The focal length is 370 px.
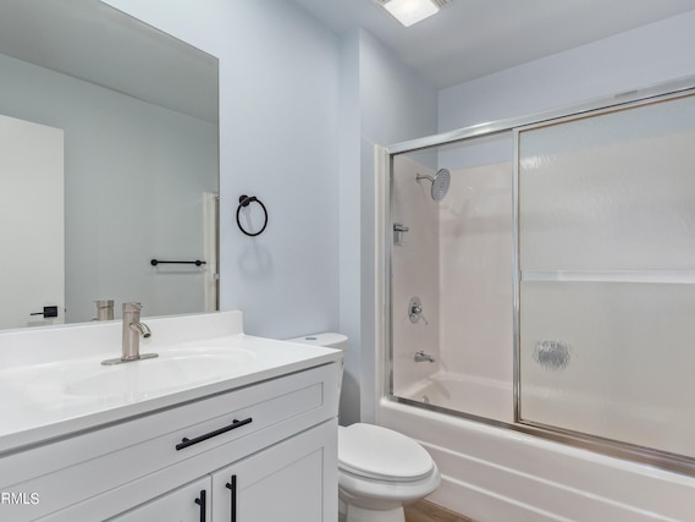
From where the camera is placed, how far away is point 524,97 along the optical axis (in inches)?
95.7

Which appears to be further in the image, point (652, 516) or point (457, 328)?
point (457, 328)

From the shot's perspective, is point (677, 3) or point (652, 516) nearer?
point (652, 516)

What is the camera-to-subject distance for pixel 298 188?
1.81 m

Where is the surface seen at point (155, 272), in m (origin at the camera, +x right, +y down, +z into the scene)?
(-0.67, 0.04, 1.29)

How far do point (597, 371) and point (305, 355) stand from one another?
5.08 ft

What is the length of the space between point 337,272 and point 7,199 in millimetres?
1380

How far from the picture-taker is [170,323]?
127cm

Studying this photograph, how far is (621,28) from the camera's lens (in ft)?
6.73

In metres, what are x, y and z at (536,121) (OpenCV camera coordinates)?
(0.85, -0.63, 1.68)

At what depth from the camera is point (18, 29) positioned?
1035 mm

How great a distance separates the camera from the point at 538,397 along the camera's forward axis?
173 centimetres

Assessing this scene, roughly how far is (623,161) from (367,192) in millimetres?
1230

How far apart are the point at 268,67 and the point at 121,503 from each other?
165 centimetres

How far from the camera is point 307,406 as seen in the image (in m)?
1.04

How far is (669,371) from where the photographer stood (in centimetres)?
170

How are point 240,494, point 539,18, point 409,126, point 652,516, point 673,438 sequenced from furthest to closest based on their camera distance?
point 409,126, point 539,18, point 673,438, point 652,516, point 240,494

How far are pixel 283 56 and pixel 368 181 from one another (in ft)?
2.41

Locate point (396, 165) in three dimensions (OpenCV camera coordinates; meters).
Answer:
(0.29, -0.56, 2.17)

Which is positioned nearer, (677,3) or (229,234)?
(229,234)

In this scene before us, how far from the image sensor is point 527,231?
179 centimetres

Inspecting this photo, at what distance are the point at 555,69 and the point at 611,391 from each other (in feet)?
6.23

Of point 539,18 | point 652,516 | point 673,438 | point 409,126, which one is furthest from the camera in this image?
point 409,126
